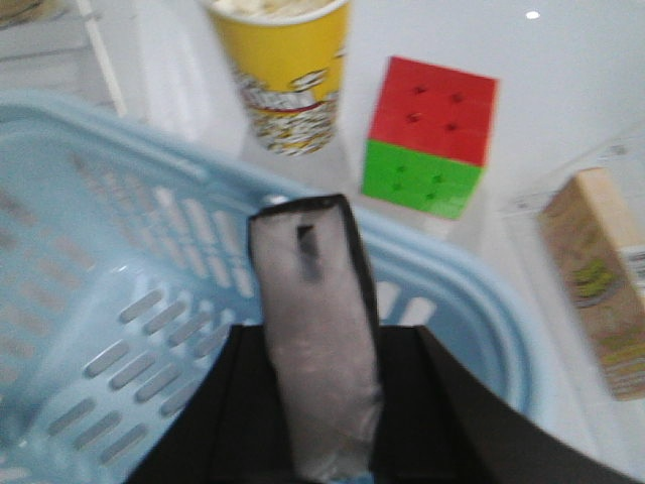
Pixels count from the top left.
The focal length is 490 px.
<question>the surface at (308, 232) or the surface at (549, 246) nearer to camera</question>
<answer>The surface at (308, 232) is the nearer one.</answer>
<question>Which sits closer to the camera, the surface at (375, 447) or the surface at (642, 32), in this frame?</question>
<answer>It's the surface at (375, 447).</answer>
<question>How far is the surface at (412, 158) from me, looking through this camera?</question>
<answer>That's 14.7 inches.</answer>
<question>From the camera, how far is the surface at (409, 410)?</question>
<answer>The depth is 3.4 inches.</answer>
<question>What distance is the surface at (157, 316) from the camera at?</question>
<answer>15.5 inches.</answer>
